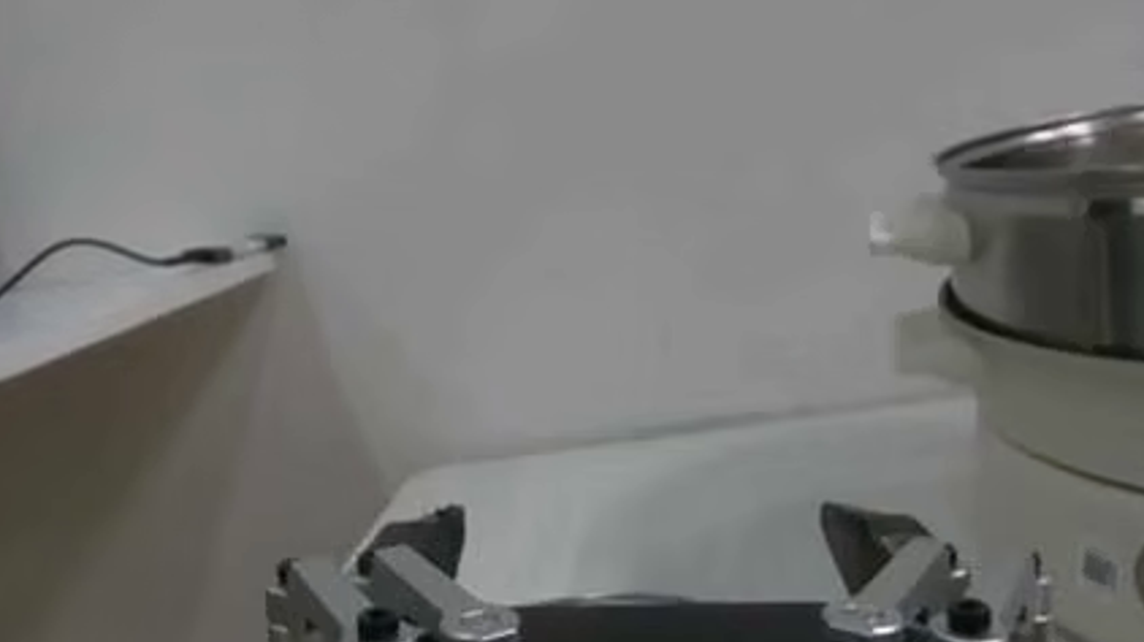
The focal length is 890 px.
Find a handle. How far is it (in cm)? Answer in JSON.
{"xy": [920, 231], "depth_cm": 42.6}
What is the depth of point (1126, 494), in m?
0.354
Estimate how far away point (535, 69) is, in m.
0.708
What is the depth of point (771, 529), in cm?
55.9
